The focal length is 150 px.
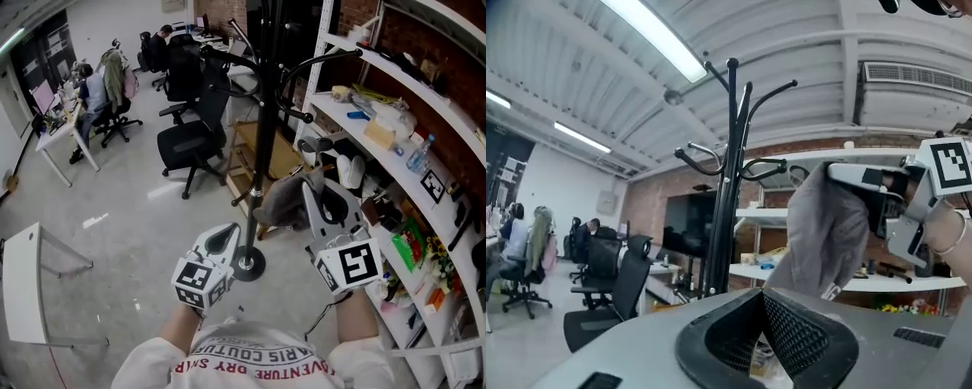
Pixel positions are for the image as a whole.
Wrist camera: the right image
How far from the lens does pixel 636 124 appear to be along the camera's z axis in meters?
2.421

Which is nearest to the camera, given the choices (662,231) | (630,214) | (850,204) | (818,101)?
(850,204)

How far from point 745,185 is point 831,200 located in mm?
1802

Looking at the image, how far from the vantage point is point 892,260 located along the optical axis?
0.779 m

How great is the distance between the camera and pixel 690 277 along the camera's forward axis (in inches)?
58.49

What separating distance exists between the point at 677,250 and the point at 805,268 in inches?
70.17

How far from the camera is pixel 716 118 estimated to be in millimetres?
2170

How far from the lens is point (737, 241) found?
1.748 metres

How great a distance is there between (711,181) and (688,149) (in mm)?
1190

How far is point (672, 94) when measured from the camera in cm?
141.1

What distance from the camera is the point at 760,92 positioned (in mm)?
1620

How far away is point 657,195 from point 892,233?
137.96 inches

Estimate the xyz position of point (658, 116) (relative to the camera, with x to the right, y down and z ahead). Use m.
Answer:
(-1.133, -1.244, 2.272)

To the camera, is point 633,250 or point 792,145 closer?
point 633,250

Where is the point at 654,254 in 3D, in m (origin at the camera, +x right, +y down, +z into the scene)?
(-1.049, 0.786, 1.903)

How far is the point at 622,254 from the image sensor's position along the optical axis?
2079 mm

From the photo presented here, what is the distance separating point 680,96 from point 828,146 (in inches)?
67.32

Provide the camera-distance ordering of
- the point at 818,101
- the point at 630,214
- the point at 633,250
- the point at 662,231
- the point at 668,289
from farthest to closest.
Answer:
the point at 630,214
the point at 662,231
the point at 668,289
the point at 818,101
the point at 633,250

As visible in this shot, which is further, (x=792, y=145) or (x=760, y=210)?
(x=792, y=145)

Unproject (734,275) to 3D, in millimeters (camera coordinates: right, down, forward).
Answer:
(40, 947, 1610)

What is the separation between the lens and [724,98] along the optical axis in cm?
181.1

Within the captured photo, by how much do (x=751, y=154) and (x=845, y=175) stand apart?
2018 mm

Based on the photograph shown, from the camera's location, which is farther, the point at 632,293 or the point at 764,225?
the point at 764,225
